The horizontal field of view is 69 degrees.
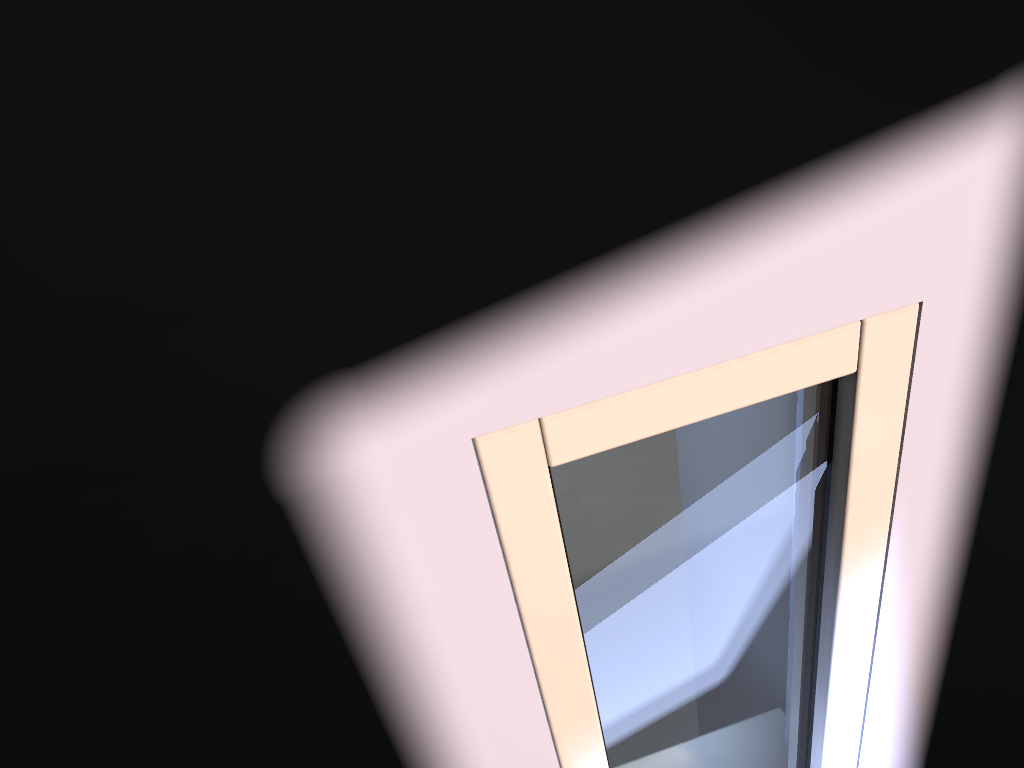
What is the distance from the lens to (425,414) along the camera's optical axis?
1.665 feet

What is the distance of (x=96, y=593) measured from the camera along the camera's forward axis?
0.51 meters

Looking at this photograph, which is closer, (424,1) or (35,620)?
(424,1)

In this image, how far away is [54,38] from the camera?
0.35 metres

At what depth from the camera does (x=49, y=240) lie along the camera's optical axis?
394 mm

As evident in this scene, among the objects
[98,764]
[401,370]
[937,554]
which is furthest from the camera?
[937,554]

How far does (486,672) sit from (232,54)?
0.53 meters

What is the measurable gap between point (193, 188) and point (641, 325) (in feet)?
0.96

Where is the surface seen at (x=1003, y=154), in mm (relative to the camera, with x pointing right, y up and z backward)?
(344, 161, -519)

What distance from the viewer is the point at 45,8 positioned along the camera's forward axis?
1.129 ft

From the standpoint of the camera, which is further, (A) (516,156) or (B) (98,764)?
(B) (98,764)

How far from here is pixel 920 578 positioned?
75.5cm

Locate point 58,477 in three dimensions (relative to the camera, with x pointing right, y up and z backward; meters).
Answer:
(-0.284, -0.059, -0.463)

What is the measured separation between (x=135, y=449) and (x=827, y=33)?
49.5 cm

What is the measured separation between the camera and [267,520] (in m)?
0.52

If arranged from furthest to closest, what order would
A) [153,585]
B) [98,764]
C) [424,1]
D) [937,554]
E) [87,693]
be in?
[937,554]
[98,764]
[87,693]
[153,585]
[424,1]

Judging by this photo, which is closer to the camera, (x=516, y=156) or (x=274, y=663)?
(x=516, y=156)

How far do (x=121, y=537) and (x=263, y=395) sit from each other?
0.472ft

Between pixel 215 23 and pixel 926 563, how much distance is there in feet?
2.52

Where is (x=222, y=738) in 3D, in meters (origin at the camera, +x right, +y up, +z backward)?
(-0.242, -0.296, -0.618)

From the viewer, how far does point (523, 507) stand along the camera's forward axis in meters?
0.57

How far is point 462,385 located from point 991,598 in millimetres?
676

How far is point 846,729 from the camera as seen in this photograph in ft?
2.87
